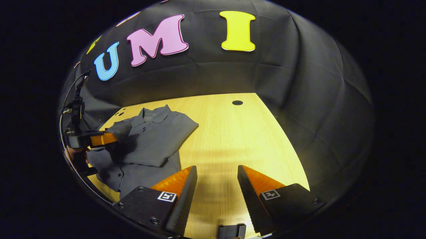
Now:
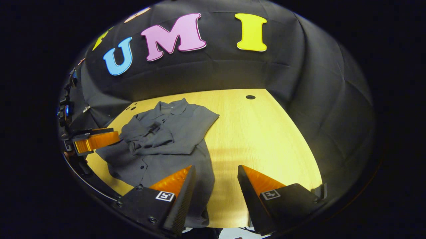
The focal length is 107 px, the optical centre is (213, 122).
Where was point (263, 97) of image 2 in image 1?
[251, 102]
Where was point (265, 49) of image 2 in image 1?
[253, 48]
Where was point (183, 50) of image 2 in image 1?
[165, 54]
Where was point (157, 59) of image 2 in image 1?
[141, 64]
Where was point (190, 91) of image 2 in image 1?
[175, 97]
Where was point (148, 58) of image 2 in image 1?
[132, 63]
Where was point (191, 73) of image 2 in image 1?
[174, 78]
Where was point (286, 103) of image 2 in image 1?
[277, 108]
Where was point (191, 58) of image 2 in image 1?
[174, 62]
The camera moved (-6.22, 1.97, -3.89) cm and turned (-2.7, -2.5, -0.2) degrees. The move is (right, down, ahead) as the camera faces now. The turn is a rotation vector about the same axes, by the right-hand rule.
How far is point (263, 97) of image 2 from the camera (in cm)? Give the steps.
Match in image 1: (251, 102)
Lens distortion: too large to triangulate
Estimated depth ≈ 53.8 cm
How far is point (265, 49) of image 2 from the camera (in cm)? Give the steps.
Match in image 1: (253, 48)
Lens distortion: too large to triangulate
Estimated depth ≈ 38.3 cm
